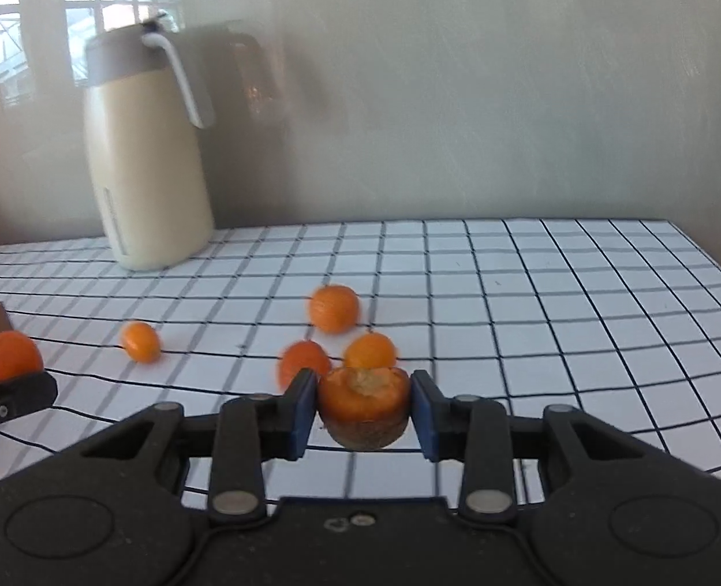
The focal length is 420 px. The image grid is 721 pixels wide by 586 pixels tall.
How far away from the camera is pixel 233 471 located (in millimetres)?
65

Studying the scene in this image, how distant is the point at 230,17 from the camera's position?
1.390ft

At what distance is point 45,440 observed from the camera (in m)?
0.240

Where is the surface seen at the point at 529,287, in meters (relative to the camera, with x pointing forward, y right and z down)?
(0.364, 0.150, -0.004)

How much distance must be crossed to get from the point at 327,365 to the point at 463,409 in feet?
0.550

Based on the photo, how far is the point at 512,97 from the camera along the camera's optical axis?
44.3 cm

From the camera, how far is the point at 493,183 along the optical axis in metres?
0.499

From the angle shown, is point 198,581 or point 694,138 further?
point 694,138

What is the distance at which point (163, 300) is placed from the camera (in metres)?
0.394

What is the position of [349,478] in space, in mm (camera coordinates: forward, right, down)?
(220, -6, 101)

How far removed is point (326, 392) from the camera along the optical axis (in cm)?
12.9

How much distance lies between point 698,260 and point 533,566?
1.604 ft

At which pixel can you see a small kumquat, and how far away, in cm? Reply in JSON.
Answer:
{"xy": [139, 340], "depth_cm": 30.1}

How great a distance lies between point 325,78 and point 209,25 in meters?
0.165

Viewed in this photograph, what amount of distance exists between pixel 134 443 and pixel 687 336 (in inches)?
14.62

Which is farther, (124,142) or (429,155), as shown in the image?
(429,155)

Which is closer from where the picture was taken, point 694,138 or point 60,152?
point 694,138

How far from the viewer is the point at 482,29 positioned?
1.333ft
